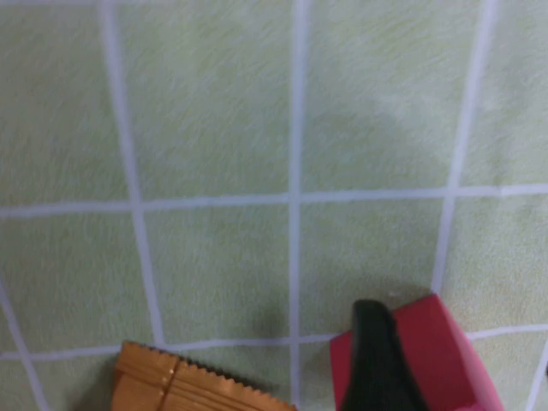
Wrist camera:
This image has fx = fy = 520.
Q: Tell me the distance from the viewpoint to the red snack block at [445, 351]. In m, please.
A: 0.129
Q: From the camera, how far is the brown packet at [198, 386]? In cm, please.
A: 15.7
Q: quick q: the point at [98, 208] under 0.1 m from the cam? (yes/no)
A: No
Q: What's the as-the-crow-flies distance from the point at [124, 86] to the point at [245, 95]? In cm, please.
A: 2.8
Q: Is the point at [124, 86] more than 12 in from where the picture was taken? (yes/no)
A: No
